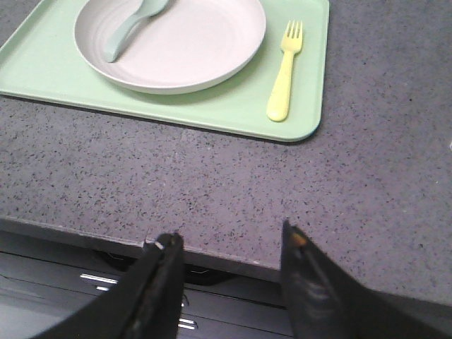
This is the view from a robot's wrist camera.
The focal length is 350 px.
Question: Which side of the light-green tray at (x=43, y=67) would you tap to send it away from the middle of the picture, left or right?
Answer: right

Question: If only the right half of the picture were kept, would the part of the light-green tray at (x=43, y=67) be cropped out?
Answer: yes

